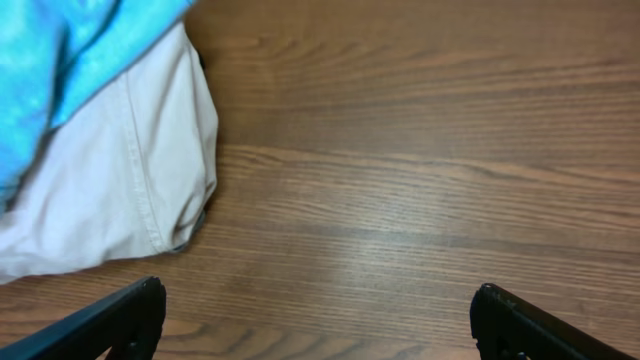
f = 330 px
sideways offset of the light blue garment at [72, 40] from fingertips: left by 17 centimeters
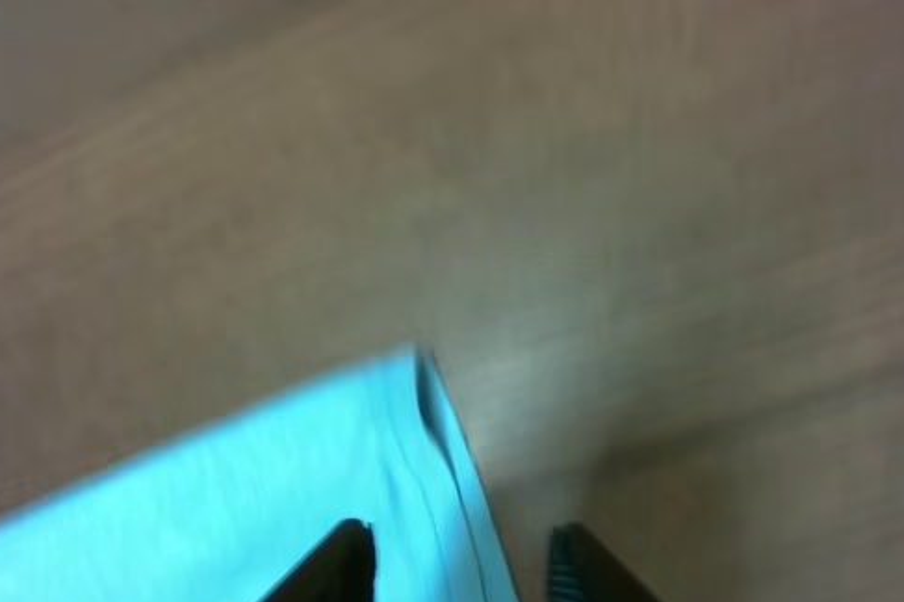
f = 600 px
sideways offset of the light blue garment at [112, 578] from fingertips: left by 10 centimeters
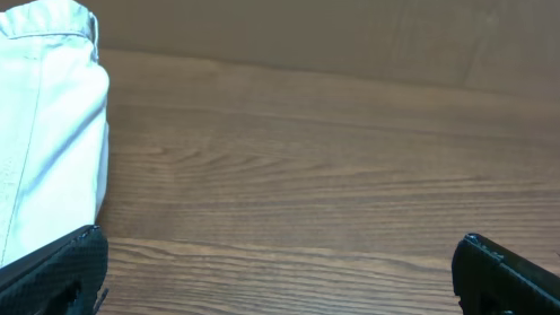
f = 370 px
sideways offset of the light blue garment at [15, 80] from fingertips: left by 18 centimeters
